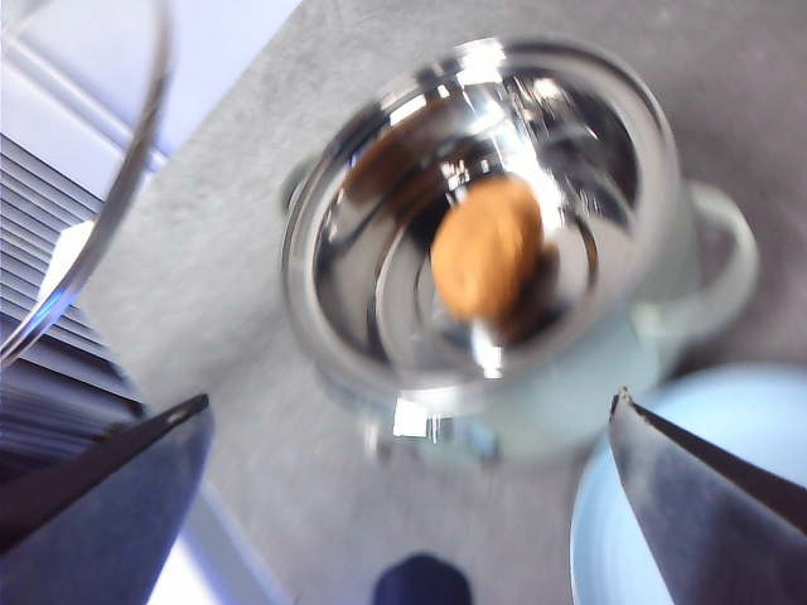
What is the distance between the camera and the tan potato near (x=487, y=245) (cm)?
Roughly 34.4 centimeters from the viewpoint.

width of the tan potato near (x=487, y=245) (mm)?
Maybe 68 millimeters.

